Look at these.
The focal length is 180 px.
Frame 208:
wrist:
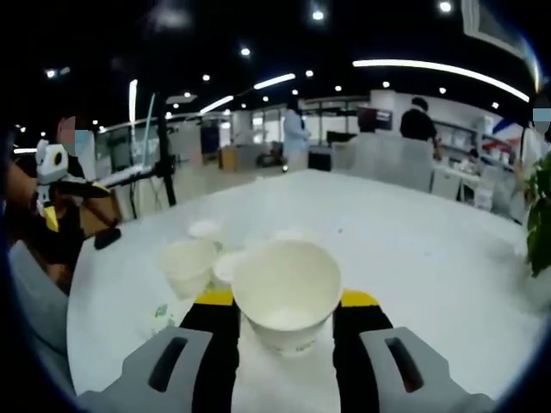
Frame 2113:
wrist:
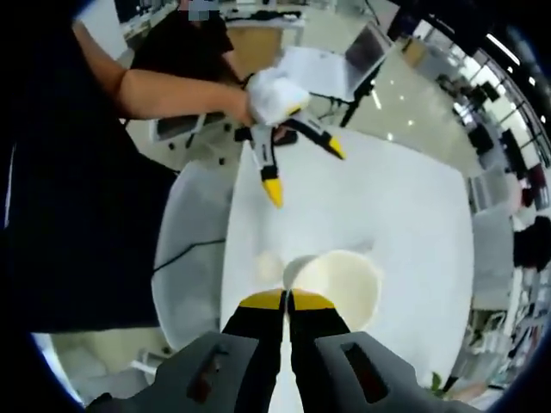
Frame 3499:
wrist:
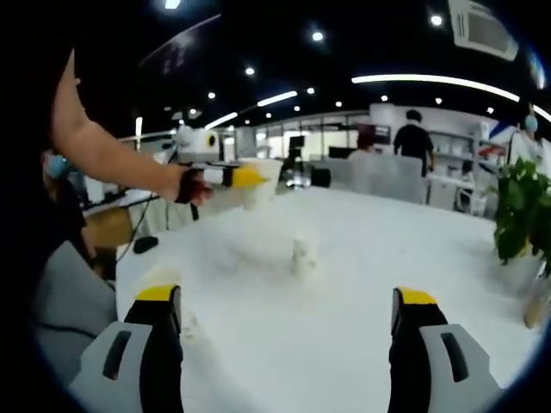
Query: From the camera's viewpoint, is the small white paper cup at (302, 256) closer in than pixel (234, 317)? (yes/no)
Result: no
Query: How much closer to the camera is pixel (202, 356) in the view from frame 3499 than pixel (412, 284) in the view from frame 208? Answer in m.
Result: 0.05
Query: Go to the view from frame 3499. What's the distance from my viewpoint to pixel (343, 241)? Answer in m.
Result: 0.50
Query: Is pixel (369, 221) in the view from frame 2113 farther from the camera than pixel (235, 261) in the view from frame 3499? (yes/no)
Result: yes
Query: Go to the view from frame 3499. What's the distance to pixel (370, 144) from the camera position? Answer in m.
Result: 2.62
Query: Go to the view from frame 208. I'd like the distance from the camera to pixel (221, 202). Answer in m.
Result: 0.58
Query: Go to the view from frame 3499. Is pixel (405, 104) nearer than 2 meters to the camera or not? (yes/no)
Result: no
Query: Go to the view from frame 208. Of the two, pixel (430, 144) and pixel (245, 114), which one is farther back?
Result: pixel (245, 114)
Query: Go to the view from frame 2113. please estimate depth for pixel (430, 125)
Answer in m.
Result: 2.09
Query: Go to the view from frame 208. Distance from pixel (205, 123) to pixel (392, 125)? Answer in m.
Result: 5.26
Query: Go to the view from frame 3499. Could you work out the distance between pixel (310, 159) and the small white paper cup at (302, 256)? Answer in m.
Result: 5.76
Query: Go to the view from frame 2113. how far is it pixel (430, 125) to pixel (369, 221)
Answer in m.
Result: 3.04
